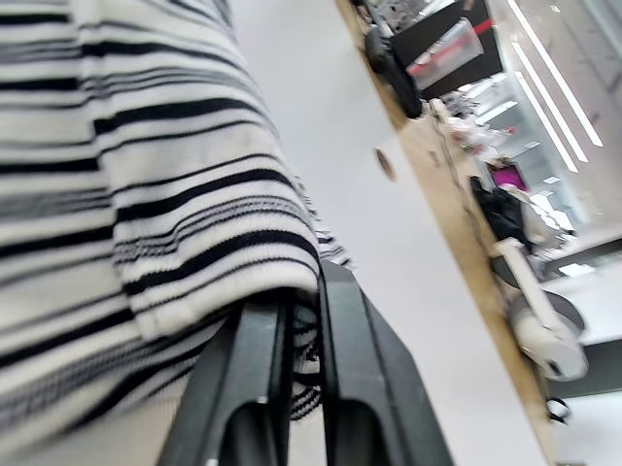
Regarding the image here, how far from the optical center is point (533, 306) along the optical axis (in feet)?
1.663

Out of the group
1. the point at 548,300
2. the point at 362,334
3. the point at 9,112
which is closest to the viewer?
the point at 362,334

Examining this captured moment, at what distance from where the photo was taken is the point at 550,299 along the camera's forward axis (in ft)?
1.664

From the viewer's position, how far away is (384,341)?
64 mm

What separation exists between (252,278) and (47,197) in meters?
0.069

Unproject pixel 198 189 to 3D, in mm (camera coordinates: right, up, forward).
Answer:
(-32, 18, 85)

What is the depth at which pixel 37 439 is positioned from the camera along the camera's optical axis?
73mm

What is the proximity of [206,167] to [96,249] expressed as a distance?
39 mm

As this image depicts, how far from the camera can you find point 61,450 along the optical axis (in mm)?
76

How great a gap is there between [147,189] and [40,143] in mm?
37

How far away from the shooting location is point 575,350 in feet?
1.540

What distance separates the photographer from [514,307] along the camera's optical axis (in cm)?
53.8

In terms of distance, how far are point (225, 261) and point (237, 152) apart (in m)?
0.039

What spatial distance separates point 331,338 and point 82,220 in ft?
0.262

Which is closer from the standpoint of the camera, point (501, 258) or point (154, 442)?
point (154, 442)

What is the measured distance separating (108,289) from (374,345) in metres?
0.073

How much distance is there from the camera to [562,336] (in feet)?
1.539

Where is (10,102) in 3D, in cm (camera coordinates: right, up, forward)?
(-9.2, 4.6, 8.8)

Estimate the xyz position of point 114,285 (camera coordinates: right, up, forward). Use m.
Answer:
(-0.054, -0.010, 0.083)

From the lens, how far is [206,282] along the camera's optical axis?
0.071 metres

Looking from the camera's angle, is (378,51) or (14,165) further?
(378,51)

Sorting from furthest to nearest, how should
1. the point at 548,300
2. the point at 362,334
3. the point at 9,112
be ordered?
the point at 548,300 > the point at 9,112 > the point at 362,334
